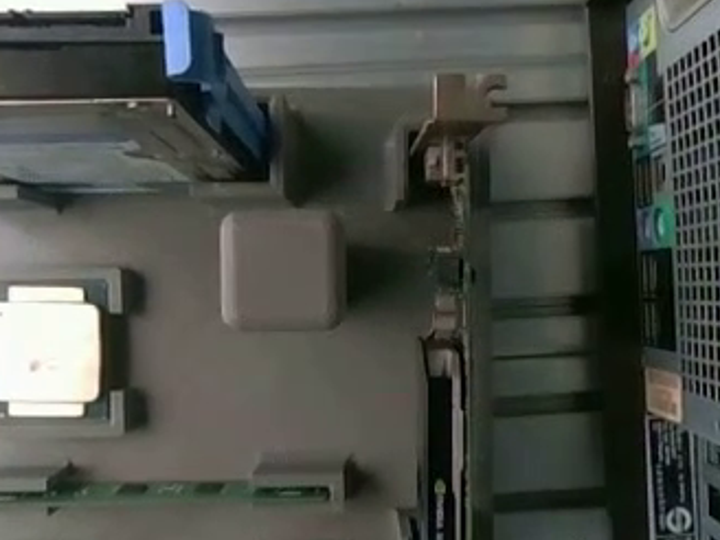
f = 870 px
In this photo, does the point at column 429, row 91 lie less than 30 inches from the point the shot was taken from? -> Yes.
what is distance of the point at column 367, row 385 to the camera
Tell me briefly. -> About 13.6 inches from the camera.
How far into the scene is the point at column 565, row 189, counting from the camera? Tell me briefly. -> It's 13.8 inches away.
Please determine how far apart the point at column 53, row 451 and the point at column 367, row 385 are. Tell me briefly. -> I'd say 5.0 inches.
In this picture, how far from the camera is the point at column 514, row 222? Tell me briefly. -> Around 13.8 inches.
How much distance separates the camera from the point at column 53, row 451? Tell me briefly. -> 13.6 inches from the camera.
